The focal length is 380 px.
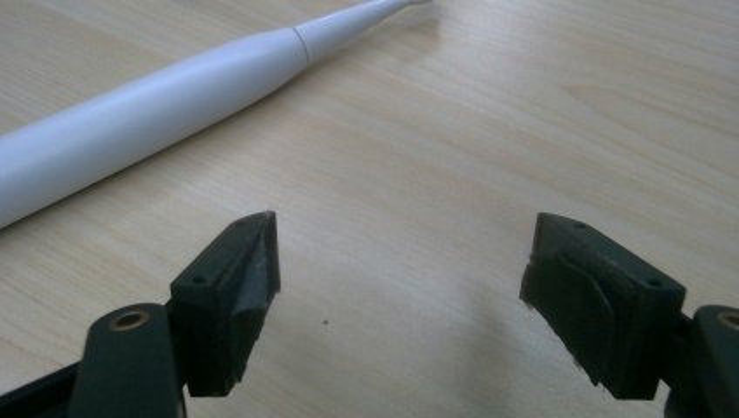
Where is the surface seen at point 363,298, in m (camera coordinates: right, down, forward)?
(-0.002, 0.029, 0.123)

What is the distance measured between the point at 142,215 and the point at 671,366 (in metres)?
0.151

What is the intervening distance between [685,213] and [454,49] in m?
0.115

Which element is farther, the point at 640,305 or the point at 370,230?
the point at 370,230

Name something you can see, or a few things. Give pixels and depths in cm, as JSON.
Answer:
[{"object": "toothbrush", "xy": [166, 93], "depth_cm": 13.6}]

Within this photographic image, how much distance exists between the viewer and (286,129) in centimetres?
15.1

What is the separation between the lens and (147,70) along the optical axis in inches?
6.42

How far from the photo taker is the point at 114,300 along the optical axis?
0.392 feet

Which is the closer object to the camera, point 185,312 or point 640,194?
point 185,312

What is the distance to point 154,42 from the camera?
0.560ft

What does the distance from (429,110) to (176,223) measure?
10.7 cm

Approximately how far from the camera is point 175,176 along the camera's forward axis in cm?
14.0

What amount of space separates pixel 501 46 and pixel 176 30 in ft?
0.497

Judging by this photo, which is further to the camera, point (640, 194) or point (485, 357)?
point (640, 194)

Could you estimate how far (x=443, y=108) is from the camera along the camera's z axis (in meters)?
0.159

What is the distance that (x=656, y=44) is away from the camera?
183mm

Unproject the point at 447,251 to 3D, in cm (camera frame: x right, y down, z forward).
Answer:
(2.7, 1.5, 13.1)

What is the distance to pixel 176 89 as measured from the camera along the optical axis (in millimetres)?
137
